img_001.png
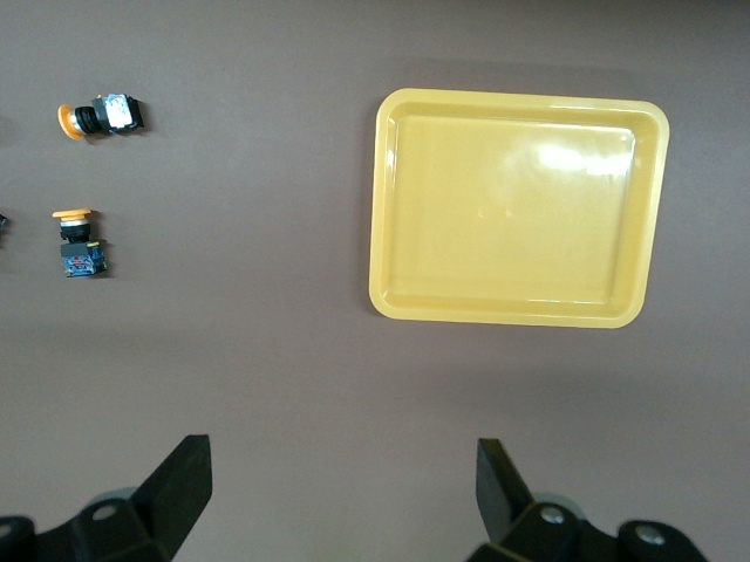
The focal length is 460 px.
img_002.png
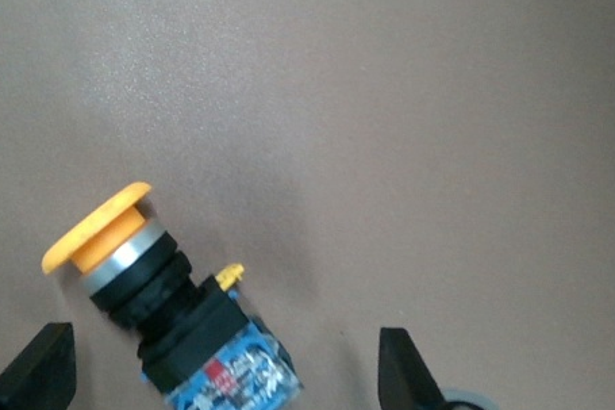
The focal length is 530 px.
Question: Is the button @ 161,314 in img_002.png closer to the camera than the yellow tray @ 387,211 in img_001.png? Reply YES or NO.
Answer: YES

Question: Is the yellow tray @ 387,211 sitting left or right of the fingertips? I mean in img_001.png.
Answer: right

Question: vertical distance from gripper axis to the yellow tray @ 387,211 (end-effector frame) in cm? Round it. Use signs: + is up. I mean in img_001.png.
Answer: 10

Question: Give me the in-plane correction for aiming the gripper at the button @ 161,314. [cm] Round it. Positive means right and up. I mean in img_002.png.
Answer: [-2, 2]

